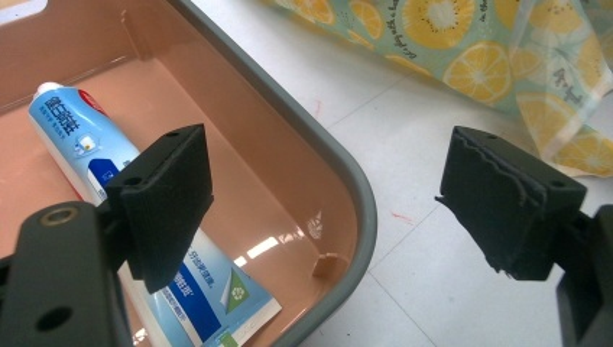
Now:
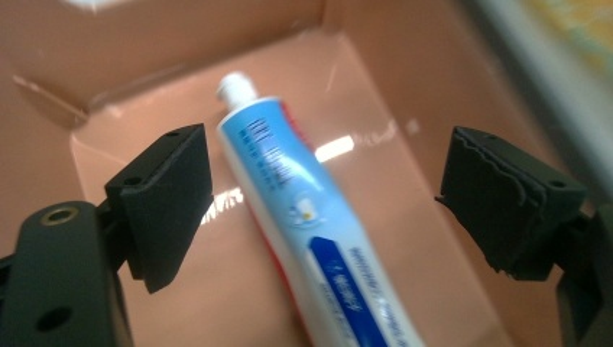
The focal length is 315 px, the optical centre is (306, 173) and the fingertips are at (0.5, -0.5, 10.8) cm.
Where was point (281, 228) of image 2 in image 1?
[70, 161]
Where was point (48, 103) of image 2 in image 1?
out of view
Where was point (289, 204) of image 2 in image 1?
[75, 143]
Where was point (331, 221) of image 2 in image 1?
[109, 148]
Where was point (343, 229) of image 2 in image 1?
[118, 150]
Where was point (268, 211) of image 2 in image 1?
[61, 154]
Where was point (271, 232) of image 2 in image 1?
[64, 167]
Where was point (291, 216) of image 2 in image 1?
[76, 150]
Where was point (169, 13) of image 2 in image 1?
out of view
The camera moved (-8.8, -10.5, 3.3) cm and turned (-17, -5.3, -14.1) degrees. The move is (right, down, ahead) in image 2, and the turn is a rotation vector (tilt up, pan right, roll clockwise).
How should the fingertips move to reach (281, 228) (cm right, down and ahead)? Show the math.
Same point in image 1: (70, 161)
Lens distortion: small
Corrected for the turn = (70, 161) rotated by (17, 5.3, 14.1) degrees = (117, 12)
Parallax in y = 12 - 228 = -216 px
Pixels from centre = 12 - 173 = -161 px
Depth = (focal length * move down - pixels from centre * move ahead) / parallax = (315 * (-10.5) - (-161) * 3.3) / (-216) = (-3307.5 - (-531.3)) / (-216) = -2776.2 / (-216) = 12.9 cm
Right of the camera = (x - centre x) * depth / focal length = (281 - 306) * 12.9 / 315 = -1.0 cm
Down from the camera = (y - centre y) * depth / focal length = (228 - 173) * 12.9 / 315 = 2.3 cm
Offset = (right, down, depth) - fingertips = (-1.0, 2.3, 12.9) - (0.5, -0.5, 10.8) = (-1.5, 2.8, 2.1) cm
Would closing now pinch that exact spot? no
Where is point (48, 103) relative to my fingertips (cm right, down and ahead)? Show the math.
Same point in image 1: out of view, so can't triangulate
Estimated depth ≈ 15.8 cm
Right of the camera ≈ -13.1 cm
Down from the camera ≈ -3.6 cm
Offset = (right, down, depth) - fingertips = (-13.1, -3.6, 15.8) - (0.5, -0.5, 10.8) = (-13.6, -3.1, 5.0) cm
Would closing now pinch that exact spot? no
